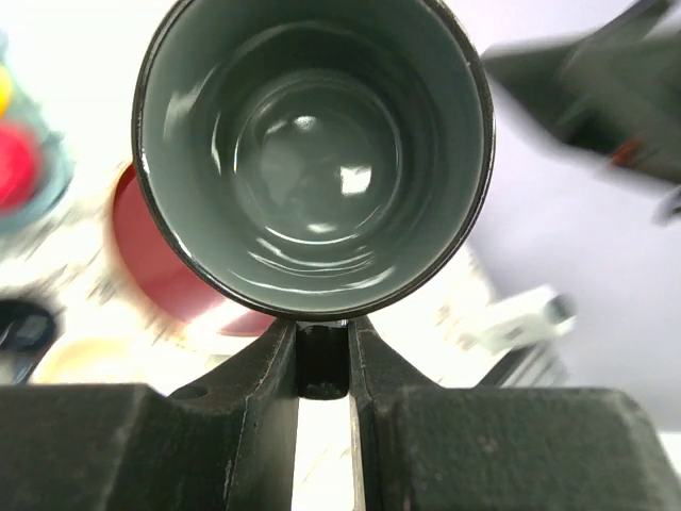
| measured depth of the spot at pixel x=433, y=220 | 129 mm |
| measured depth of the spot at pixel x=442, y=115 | 124 mm |
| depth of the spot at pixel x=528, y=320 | 630 mm |
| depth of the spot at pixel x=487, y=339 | 706 mm |
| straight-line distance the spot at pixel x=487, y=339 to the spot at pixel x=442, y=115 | 645 mm |
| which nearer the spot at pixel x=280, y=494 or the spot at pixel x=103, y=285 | The spot at pixel x=280, y=494 |
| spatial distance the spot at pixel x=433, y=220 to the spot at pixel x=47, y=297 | 450 mm |
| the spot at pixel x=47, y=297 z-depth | 427 mm |
